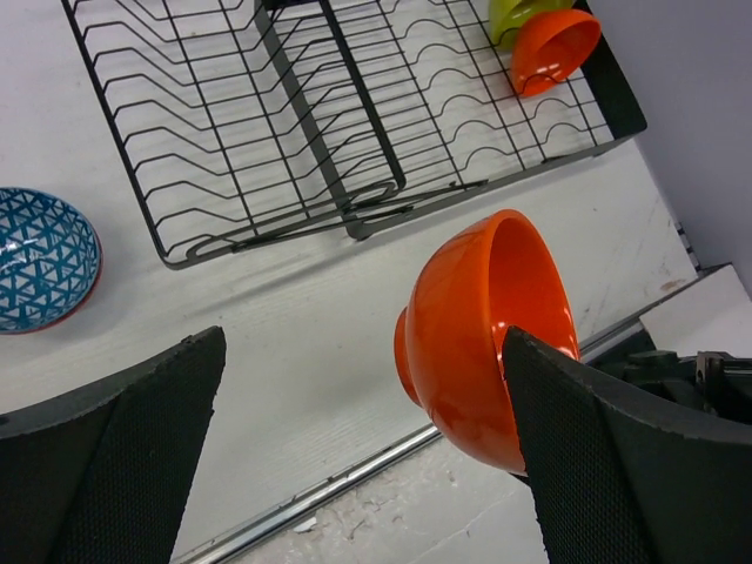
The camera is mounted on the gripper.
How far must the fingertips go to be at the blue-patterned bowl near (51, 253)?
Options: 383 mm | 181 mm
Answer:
383 mm
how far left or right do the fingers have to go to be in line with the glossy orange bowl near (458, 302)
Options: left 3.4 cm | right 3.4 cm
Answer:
right 3.4 cm
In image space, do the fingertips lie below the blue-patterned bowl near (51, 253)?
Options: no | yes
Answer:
yes
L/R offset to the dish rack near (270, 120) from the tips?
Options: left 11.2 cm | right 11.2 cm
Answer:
left 11.2 cm
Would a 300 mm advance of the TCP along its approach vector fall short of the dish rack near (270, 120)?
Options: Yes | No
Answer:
Yes
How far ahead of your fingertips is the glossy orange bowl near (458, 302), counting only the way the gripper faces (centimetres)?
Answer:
1.9 cm
